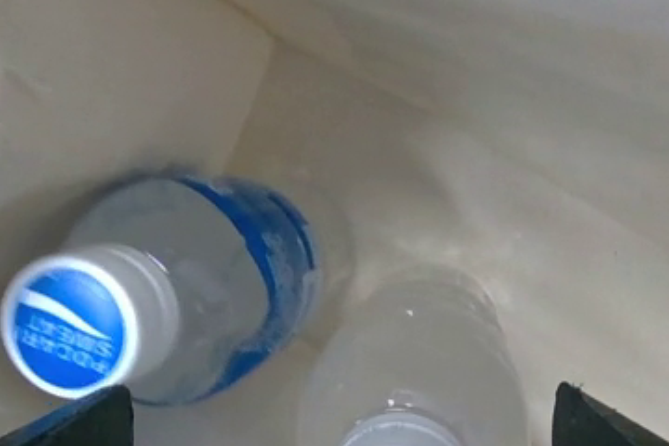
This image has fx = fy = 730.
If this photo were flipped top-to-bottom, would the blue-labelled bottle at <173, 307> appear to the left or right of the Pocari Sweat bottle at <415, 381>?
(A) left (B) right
(A)

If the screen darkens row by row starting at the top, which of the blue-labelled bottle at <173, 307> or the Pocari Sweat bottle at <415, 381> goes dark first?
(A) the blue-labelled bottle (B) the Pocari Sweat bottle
(A)

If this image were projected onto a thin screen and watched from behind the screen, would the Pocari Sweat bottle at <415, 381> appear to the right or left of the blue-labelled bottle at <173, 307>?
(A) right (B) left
(B)

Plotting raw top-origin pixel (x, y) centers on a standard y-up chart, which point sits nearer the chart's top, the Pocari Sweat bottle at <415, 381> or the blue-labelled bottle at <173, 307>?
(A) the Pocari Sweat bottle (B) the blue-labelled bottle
(A)

